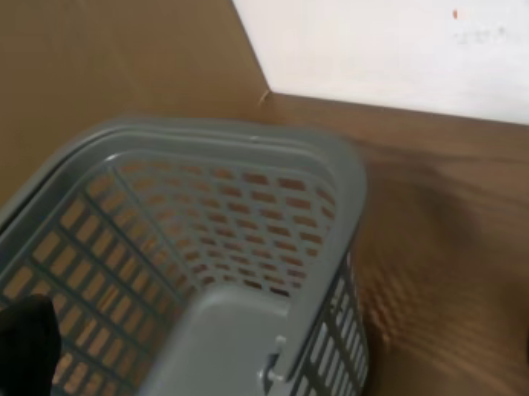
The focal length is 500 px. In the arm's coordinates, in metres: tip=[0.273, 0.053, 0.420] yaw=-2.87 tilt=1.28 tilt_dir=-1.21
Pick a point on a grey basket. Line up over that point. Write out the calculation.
Grey basket: at (179, 225)
Spot straight below the gripper: below the image
Gap right in the image ≈ -0.201 m
Gap up in the image ≈ 0.277 m
Image right, in the arm's axes = (cos(yaw), sin(yaw)) = (cos(-2.87), sin(-2.87)) = (-0.963, -0.268)
Image up, in the arm's axes = (-sin(yaw), cos(yaw)) = (0.268, -0.963)
Move = gap right · image right + gap up · image up = -0.201 · (-0.963, -0.268) + 0.277 · (0.268, -0.963) = (0.268, -0.213) m
Target = tip + move = (0.273, 0.053) + (0.268, -0.213) = (0.541, -0.160) m
Length of the move = √(0.268² + (-0.213)²) = 0.342 m
Already lined up (within 0.02 m)? 0.342 ≥ 0.02, so no
